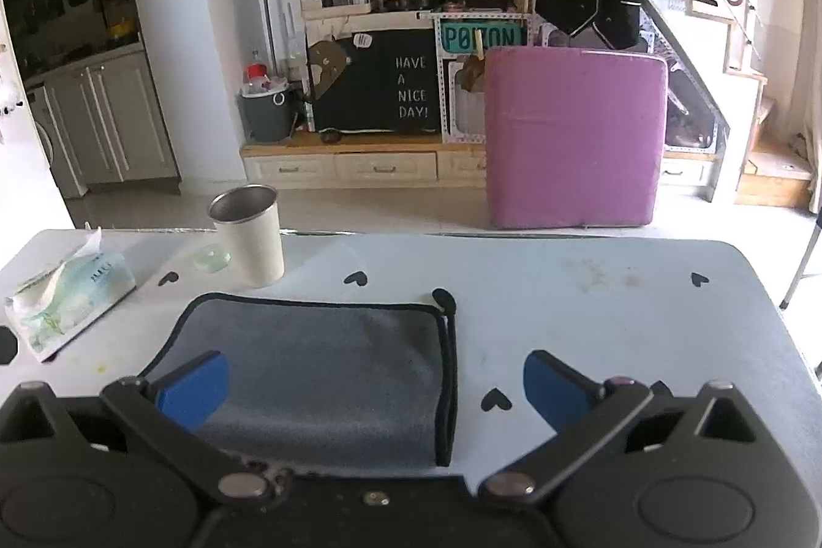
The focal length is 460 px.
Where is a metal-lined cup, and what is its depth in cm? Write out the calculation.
Pixel: (263, 259)
Opposite edges: (240, 186), (251, 285)
Span in the image = √((251 - 240)² + (285 - 186)²) = 100 px
Physical span ≈ 12.0 cm
Distance from the camera = focal length · physical span / span in the image = 460 · 12.0 / 100 = 55.2 cm
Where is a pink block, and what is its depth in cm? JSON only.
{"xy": [576, 121], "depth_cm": 160.6}
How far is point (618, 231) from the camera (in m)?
1.786
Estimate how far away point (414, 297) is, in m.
0.498
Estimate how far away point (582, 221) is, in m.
1.811
